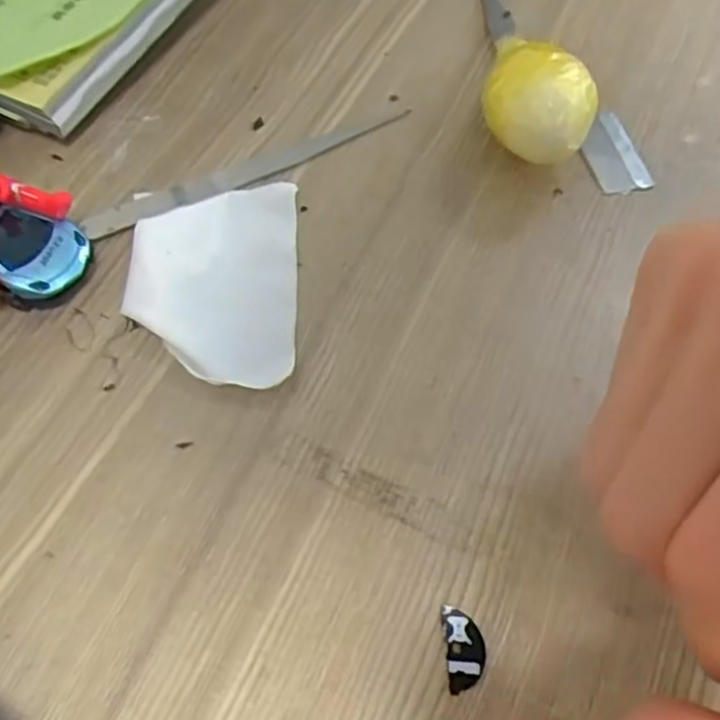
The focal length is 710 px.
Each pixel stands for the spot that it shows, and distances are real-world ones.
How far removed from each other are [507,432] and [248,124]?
155 mm

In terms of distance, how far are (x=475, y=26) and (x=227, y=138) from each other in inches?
4.60

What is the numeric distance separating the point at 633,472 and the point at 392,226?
13.7cm

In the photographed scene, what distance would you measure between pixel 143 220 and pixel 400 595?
0.15 meters

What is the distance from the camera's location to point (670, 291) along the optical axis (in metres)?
0.14

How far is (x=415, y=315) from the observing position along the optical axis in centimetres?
22.8

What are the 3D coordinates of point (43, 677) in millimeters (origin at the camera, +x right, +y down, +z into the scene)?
(-77, 77, 173)

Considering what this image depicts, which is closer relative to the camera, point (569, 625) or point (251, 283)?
point (569, 625)

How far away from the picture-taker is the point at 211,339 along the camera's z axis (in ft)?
0.71

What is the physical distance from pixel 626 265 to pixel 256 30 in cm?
18.3

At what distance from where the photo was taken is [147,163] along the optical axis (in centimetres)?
26.0

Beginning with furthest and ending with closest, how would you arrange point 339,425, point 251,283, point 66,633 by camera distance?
point 251,283, point 339,425, point 66,633

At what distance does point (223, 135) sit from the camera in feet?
0.88

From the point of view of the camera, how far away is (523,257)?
240mm

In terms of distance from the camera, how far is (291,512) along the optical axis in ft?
0.63

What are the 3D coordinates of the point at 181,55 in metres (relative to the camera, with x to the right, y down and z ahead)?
(-0.074, -0.125, 0.293)

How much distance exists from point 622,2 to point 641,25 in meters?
0.02

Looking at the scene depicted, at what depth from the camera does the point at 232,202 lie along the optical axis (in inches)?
9.83

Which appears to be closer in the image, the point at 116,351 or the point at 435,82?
the point at 116,351

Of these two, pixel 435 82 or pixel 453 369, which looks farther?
pixel 435 82

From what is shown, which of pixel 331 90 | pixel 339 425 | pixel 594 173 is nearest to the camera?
pixel 339 425

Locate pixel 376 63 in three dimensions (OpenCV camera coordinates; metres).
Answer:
(0.007, -0.121, 0.290)

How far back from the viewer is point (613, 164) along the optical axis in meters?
0.26
